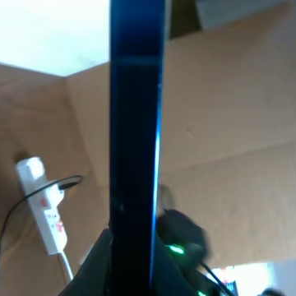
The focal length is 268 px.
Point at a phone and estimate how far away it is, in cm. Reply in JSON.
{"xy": [135, 123], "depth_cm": 5.5}
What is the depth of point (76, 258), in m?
0.68
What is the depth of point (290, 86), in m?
0.81
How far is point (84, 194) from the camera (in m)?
0.85
